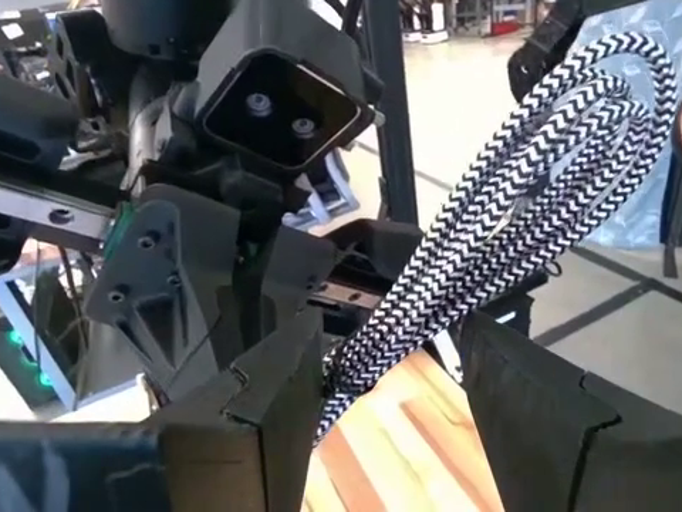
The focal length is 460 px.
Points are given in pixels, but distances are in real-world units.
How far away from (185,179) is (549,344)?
6.496ft

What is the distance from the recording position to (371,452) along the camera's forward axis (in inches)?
23.71

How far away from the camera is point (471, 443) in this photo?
0.59 meters

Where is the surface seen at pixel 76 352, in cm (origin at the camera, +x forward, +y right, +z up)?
(189.9, -108.4, -39.3)

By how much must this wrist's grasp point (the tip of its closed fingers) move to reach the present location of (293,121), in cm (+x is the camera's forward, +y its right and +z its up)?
(5.0, -2.9, 6.6)

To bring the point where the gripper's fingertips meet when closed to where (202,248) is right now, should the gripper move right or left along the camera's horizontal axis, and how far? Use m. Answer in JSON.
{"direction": "left", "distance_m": 0.055}

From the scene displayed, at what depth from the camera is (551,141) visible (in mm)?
88

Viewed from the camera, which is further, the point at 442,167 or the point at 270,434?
the point at 442,167

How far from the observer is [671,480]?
4.4cm

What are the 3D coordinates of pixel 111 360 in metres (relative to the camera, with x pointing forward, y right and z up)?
(1.920, -0.950, -0.433)

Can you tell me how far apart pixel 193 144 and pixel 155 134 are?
2.4 cm

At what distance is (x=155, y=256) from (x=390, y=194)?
50.2 centimetres

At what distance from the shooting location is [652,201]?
6.925ft

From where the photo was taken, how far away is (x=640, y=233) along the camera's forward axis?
2215 mm

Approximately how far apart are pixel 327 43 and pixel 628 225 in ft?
8.26

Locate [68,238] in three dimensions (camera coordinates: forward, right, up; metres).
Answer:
(0.147, -0.086, 0.006)

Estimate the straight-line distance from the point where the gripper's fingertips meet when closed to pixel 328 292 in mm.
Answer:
91

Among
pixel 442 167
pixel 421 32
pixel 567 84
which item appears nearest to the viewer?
pixel 567 84

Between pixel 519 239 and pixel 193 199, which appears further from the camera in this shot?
pixel 193 199

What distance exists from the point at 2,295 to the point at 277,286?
1.70m

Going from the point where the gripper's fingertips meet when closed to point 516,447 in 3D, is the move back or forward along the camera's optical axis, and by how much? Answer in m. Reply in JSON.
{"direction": "back", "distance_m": 0.032}

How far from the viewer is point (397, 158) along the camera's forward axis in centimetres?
60.0

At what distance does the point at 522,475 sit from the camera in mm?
75

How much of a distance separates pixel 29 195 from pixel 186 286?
51 mm

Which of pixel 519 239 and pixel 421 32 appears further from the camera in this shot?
pixel 421 32

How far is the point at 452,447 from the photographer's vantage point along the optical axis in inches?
23.12

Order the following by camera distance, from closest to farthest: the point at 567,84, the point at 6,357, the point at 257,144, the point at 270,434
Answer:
the point at 270,434 → the point at 567,84 → the point at 257,144 → the point at 6,357
